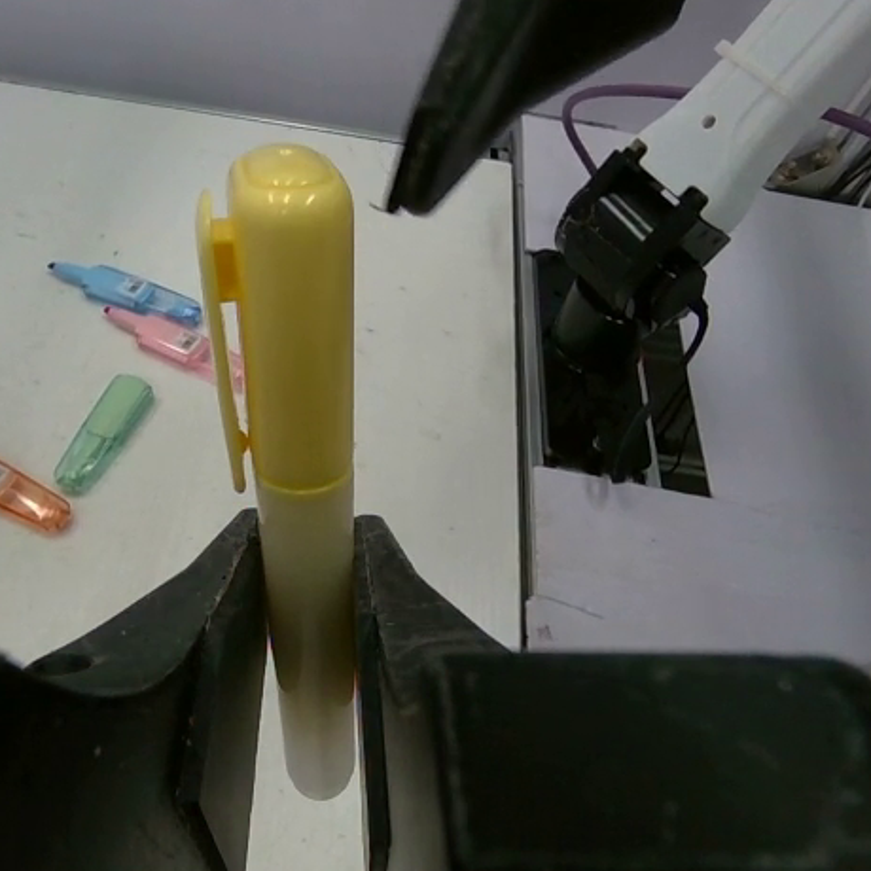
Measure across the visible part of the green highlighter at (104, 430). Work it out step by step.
True span ≈ 8.4 cm
Edge pixels: (64, 489), (141, 379)
Apparent span = √((141 − 64)² + (489 − 379)²) = 134 px
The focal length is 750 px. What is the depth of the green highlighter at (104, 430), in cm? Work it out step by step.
Depth = focal length × true span / apparent span = 750 × 8.4 / 134 = 47.0 cm
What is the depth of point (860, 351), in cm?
58.1
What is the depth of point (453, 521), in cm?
45.2
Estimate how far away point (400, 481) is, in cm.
46.3
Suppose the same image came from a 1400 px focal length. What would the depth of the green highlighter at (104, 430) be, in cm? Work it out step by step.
Depth = focal length × true span / apparent span = 1400 × 8.4 / 134 = 87.8 cm
